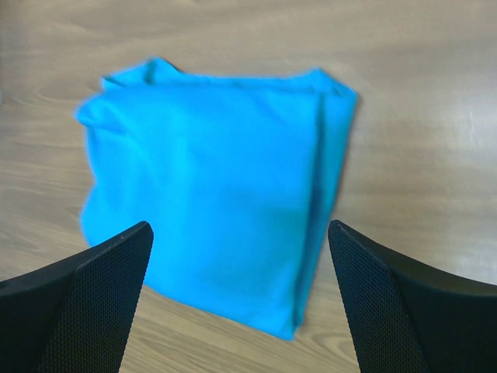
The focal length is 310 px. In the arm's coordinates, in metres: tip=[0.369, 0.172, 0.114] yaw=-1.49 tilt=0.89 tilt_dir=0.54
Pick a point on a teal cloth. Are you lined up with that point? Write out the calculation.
Teal cloth: at (228, 162)
Spot straight below the gripper: (293, 206)
Gap right in the picture ≈ -0.053 m
Gap up in the picture ≈ 0.030 m
Picture right, in the arm's axes = (cos(yaw), sin(yaw)) = (cos(-1.49), sin(-1.49)) = (0.081, -0.997)
Picture up, in the arm's axes = (-sin(yaw), cos(yaw)) = (0.997, 0.081)
Move = gap right × picture right + gap up × picture up = -0.053 × (0.081, -0.997) + 0.030 × (0.997, 0.081) = (0.026, 0.055) m
Goal = tip + move = (0.369, 0.172) + (0.026, 0.055) = (0.395, 0.227) m
Distance to move = √(0.026² + 0.055²) = 0.061 m
Lined up (within 0.02 m)? 0.061 ≥ 0.02, so no
